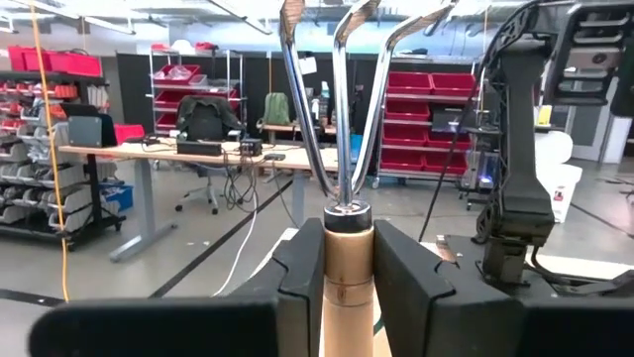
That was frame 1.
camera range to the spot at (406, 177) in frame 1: 440 centimeters.
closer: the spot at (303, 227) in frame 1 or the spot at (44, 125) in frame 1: The spot at (303, 227) in frame 1.
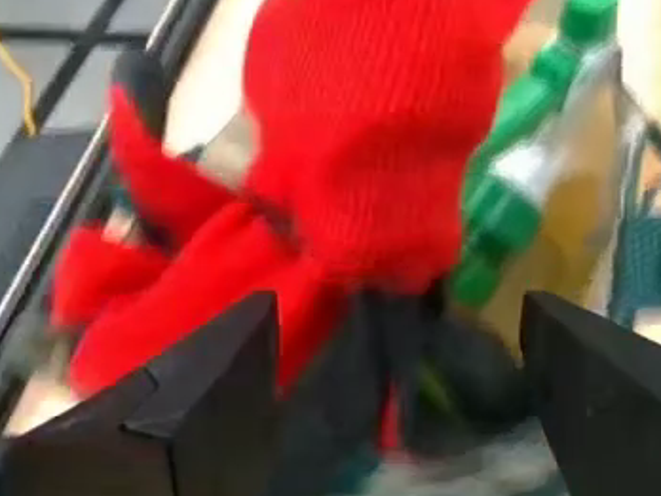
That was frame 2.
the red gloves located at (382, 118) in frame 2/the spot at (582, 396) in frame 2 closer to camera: The spot at (582, 396) in frame 2.
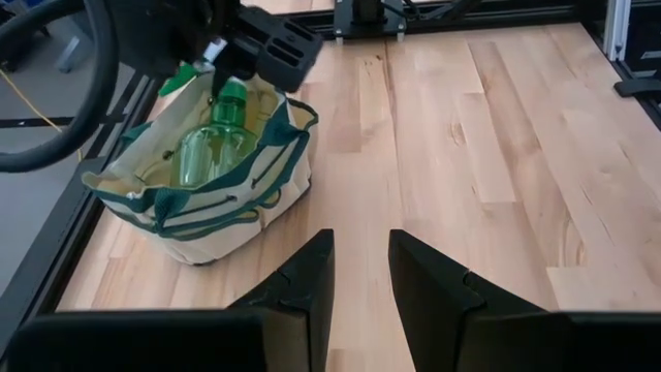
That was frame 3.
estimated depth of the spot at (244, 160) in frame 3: 27 centimeters.
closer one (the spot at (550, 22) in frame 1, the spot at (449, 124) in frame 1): The spot at (550, 22) in frame 1.
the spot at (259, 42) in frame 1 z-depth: 493 centimeters.
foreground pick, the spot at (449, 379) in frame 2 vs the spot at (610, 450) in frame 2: The spot at (610, 450) in frame 2.
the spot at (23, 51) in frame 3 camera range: 231 centimeters.
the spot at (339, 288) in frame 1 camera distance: 10 centimeters.
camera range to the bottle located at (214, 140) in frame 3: 30 centimeters.
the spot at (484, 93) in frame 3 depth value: 49 centimeters.
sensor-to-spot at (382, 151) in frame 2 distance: 11 centimeters.
